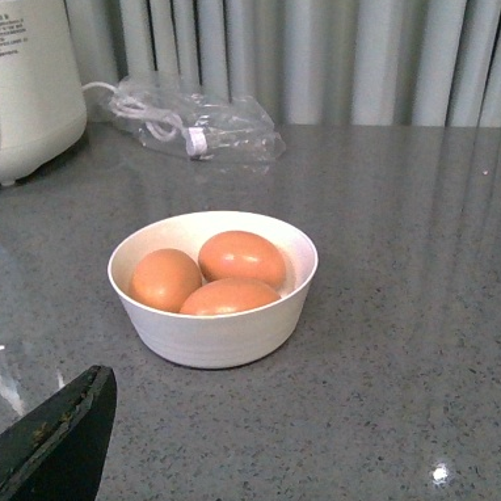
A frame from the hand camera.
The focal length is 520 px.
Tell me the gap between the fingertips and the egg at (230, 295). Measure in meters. Around 0.17 m, I'd say.
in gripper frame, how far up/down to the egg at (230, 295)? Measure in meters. The up/down offset of the egg at (230, 295) from the tool axis, in the tool frame, is 0.08 m down.
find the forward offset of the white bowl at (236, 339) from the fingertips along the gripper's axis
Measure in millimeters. I'd say 135 mm.
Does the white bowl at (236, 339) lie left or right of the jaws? The answer is left.
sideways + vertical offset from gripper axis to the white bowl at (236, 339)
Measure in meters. It's 0.03 m to the left and 0.10 m down in the gripper's frame.
